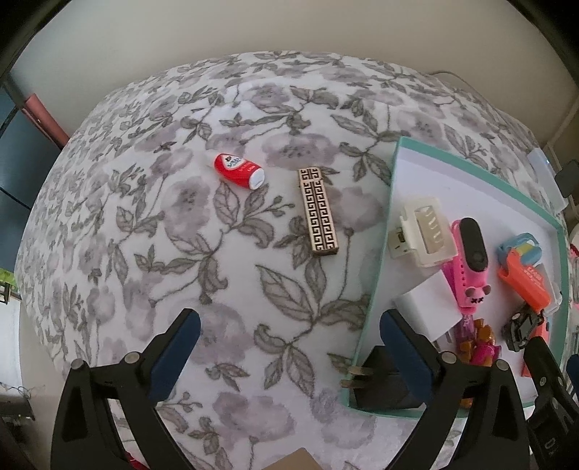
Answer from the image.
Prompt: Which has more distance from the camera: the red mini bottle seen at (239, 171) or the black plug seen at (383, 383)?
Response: The red mini bottle

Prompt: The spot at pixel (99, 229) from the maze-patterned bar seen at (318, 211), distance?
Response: 286 millimetres

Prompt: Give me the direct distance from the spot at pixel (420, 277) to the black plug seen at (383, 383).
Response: 95 millimetres

